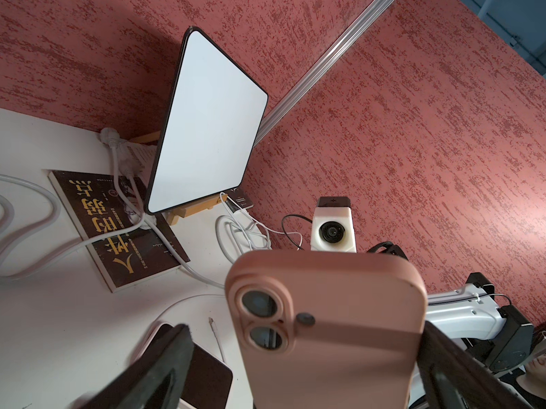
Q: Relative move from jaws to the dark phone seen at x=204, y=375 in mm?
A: That's 150 millimeters to the left, 294 millimeters down and 141 millimeters forward.
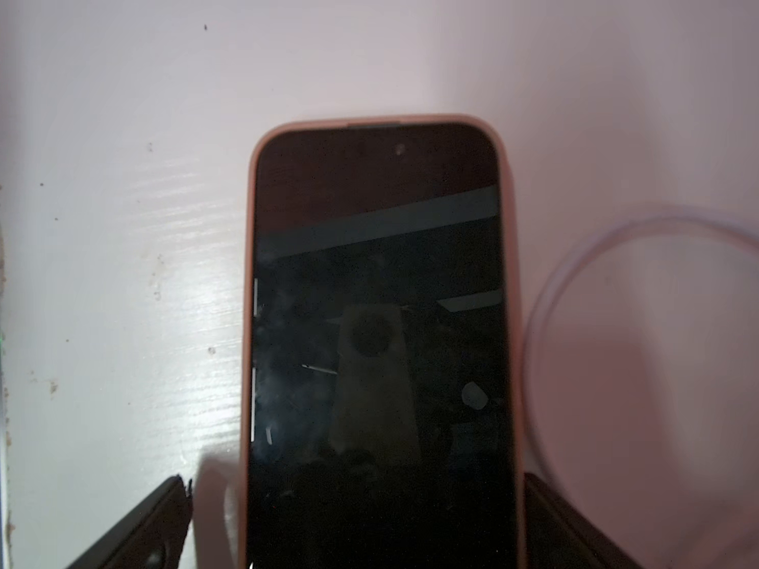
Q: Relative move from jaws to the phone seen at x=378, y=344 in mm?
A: That's 8 millimeters to the right, 36 millimeters up and 15 millimeters forward.
